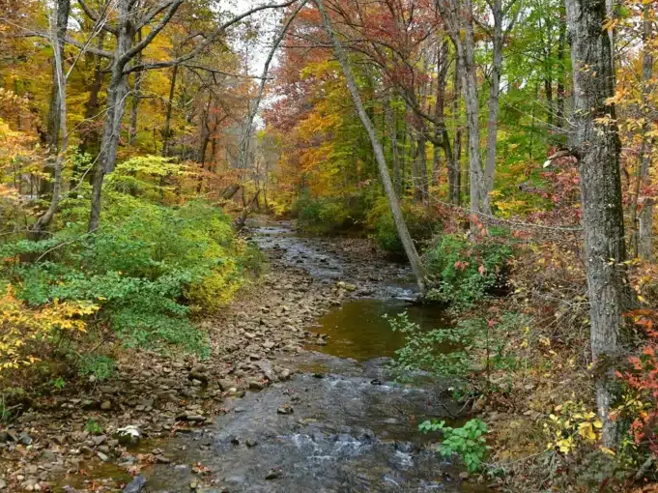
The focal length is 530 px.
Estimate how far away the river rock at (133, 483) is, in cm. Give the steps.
Edges: (124, 492), (143, 475)
Physical size ≈ 28.5 cm
Size in pixels = √((143 - 124)² + (492 - 475)²) = 25 px
Depth = focal length · physical size / size in pixels = 530 · 28.5 / 25 = 604.2 cm
